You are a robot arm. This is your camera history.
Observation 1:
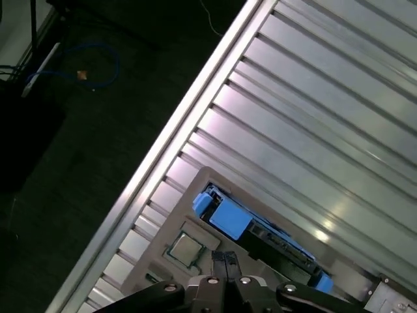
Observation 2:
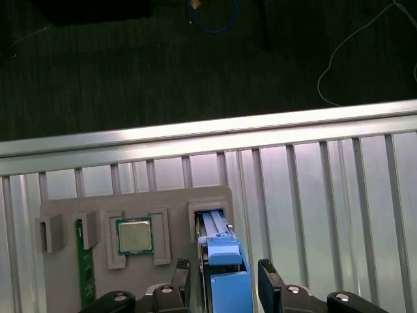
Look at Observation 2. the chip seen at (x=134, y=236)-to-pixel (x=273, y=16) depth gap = 35 inches.
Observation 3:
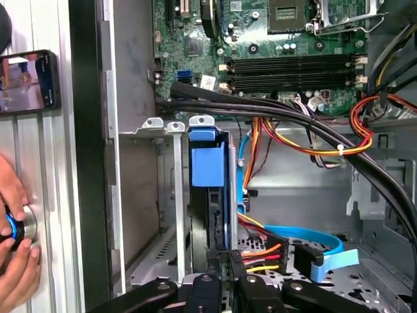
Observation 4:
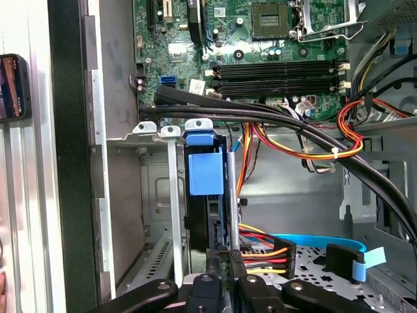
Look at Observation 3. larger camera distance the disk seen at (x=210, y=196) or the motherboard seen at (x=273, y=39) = The motherboard.
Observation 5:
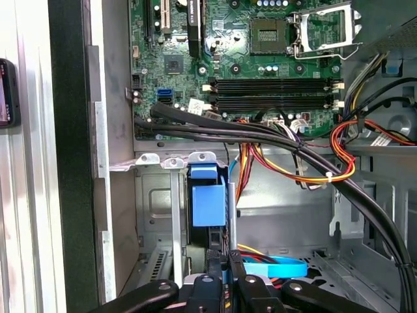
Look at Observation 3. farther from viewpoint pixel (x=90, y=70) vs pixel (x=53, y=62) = Pixel (x=53, y=62).
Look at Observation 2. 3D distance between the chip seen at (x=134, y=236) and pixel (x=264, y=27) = 45 inches.
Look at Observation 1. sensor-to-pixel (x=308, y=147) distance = 14 inches.
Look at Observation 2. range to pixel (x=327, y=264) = 11 inches.
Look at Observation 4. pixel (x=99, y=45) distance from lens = 6 inches.
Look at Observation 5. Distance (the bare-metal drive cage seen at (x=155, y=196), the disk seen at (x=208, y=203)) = 7 inches.
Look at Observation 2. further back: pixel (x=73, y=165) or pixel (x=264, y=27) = Pixel (x=264, y=27).
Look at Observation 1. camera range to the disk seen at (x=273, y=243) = 8 inches.
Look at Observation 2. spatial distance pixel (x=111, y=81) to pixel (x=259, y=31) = 27 inches.
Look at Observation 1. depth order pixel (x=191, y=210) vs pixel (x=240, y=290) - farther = Pixel (x=191, y=210).
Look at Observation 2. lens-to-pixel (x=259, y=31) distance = 45 inches.
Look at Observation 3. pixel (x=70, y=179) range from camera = 14 inches.
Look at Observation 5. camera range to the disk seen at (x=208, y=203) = 6 inches.
